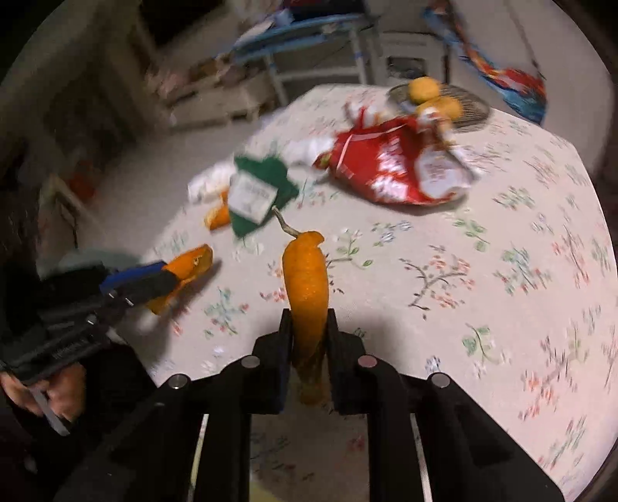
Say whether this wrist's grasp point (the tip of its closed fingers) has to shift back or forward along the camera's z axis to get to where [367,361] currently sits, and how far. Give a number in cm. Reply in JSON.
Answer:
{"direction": "back", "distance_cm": 5.4}

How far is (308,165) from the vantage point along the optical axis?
0.785 feet

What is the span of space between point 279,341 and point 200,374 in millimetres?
98

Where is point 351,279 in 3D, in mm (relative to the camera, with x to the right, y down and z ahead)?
(29, 14, 159)

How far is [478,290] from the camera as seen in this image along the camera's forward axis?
12.8 cm

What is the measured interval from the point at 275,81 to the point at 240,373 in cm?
164.1

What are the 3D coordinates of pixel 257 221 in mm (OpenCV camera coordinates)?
(-45, -33, 202)

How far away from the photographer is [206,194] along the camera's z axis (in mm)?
261

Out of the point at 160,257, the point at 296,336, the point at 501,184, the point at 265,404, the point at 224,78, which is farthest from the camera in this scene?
the point at 224,78

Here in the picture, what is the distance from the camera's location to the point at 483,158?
0.186 metres

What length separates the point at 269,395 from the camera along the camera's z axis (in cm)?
6.6

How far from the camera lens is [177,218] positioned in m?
0.251

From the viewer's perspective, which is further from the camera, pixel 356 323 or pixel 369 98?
pixel 369 98

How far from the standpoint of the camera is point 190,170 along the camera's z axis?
129.9 centimetres

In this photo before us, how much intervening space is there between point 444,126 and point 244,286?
0.195 meters

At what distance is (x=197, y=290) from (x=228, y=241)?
0.174 ft

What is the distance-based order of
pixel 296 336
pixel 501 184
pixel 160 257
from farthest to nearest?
pixel 160 257 → pixel 501 184 → pixel 296 336

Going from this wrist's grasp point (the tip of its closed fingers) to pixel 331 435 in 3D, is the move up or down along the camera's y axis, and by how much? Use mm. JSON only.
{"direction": "down", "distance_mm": 62}

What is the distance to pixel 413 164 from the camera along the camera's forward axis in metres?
0.168

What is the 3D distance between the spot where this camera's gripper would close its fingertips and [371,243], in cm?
7.8

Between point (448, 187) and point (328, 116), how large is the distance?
0.714ft

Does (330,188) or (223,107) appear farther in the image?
(223,107)

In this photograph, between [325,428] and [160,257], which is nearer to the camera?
[325,428]

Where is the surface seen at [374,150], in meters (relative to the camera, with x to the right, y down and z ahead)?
(0.057, -0.094, 0.185)

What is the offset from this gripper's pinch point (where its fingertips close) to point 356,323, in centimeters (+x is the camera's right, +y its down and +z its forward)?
(2.9, 0.3, 1.3)

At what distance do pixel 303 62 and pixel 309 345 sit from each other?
5.349 ft

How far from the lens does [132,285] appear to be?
0.374ft
